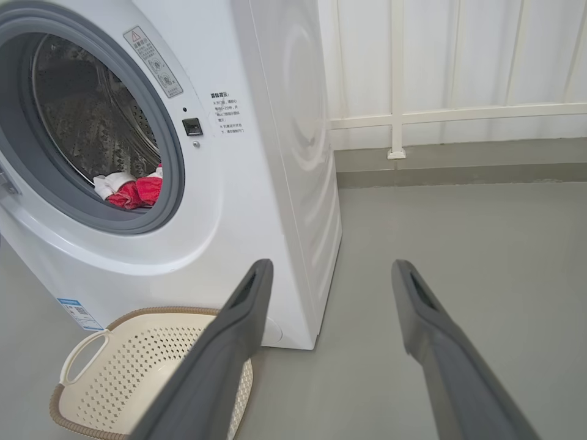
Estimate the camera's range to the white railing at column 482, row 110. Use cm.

114.4cm

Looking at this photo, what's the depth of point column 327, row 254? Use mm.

755mm

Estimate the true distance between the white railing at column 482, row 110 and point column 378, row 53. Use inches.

18.5in

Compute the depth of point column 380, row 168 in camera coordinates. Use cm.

122.1cm

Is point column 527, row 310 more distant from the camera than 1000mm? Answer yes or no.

no

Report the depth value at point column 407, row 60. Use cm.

118.7cm

